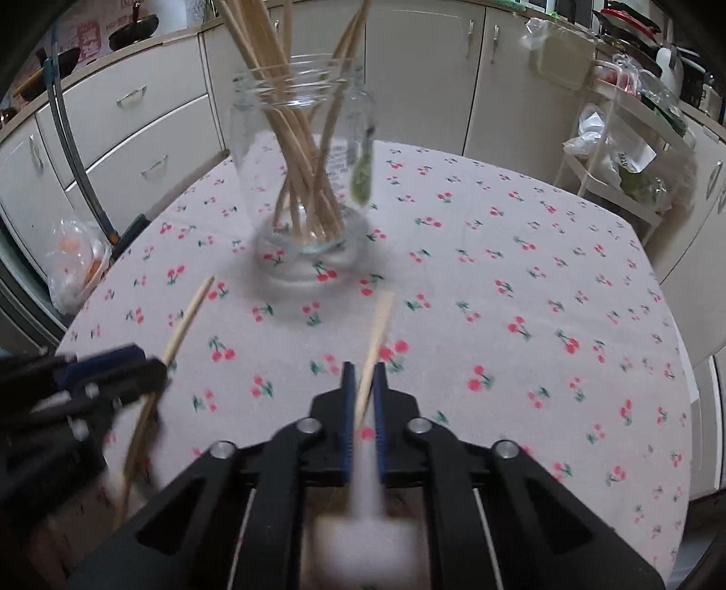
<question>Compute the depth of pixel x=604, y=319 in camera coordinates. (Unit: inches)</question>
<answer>6.0</answer>
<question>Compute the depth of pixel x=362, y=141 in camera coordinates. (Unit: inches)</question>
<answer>5.0</answer>
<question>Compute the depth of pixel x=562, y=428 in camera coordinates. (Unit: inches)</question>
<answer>4.4</answer>
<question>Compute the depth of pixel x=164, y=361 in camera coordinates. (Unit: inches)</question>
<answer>5.1</answer>
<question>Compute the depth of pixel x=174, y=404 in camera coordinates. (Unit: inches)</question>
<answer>4.6</answer>
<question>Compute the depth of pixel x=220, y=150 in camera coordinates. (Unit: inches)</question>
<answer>44.6</answer>
